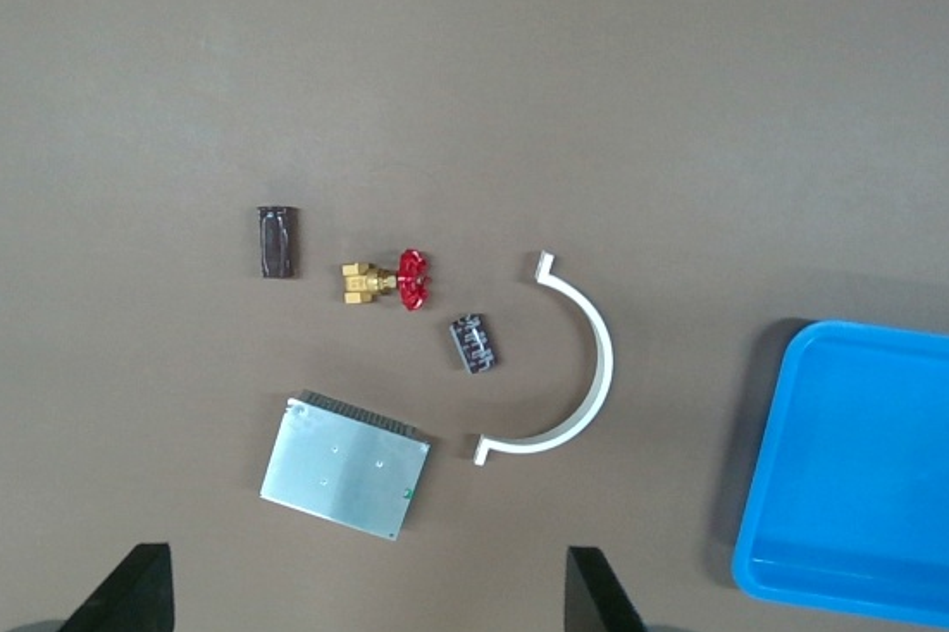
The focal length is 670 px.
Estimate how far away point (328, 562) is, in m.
0.650
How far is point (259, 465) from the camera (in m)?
0.636
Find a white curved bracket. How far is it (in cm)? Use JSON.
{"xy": [560, 434], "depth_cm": 59.6}
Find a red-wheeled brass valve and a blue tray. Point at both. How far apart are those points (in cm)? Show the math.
Red-wheeled brass valve: at (364, 281), depth: about 57.6 cm
Blue tray: at (849, 508), depth: about 62.0 cm
Difference across the image: about 49.8 cm
Depth difference = 62.0 - 57.6 = 4.4 cm
Straight-line distance = sqrt(difference across the image^2 + depth difference^2) = sqrt(49.8^2 + 4.4^2) = 50.0 cm
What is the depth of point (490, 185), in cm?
58.1
